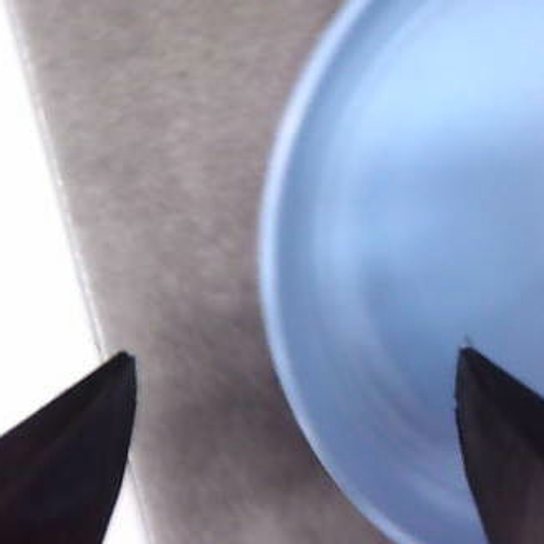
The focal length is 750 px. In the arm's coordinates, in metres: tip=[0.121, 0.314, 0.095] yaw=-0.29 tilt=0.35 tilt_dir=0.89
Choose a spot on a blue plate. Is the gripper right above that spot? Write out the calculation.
Blue plate: at (541, 161)
Where the gripper would land: (269, 315)
Offset right in the picture ≈ 0.073 m
Offset up in the picture ≈ 0.036 m
Picture right, in the arm's axes = (cos(yaw), sin(yaw)) = (cos(-0.29), sin(-0.29)) = (0.958, -0.286)
Picture up, in the arm's axes = (-sin(yaw), cos(yaw)) = (0.286, 0.958)
Move = offset right * picture right + offset up * picture up = 0.073 * (0.958, -0.286) + 0.036 * (0.286, 0.958) = (0.080, 0.014) m
New position = tip + move = (0.121, 0.314) + (0.080, 0.014) = (0.201, 0.328) m
Distance to move = sqrt(0.080^2 + 0.014^2) = 0.081 m
Lined up (within 0.02 m)? 0.081 >= 0.02, so no
